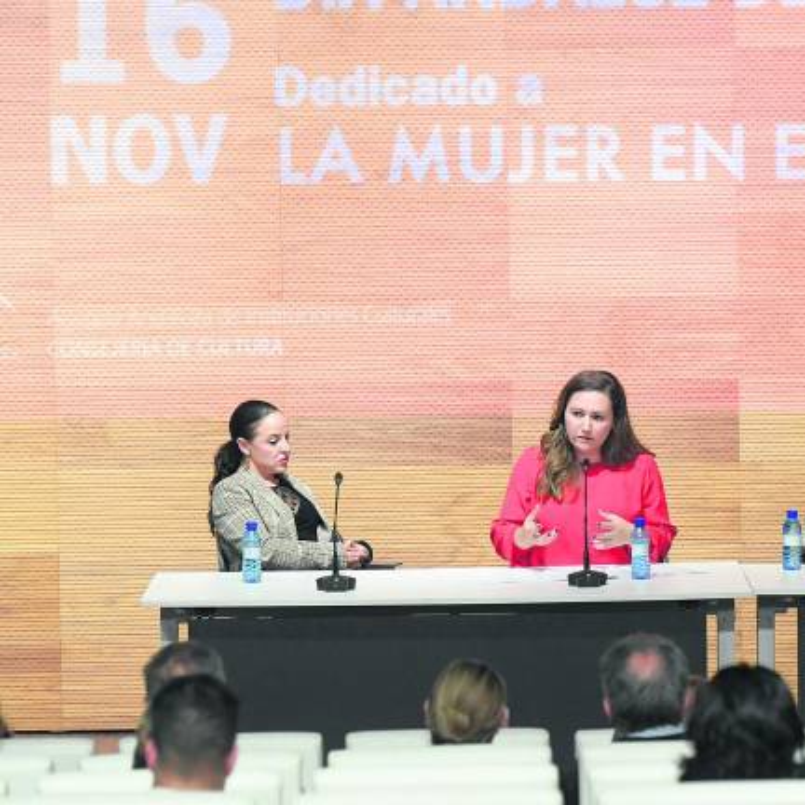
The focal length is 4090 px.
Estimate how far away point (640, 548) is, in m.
14.26
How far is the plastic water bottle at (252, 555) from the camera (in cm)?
1418.0
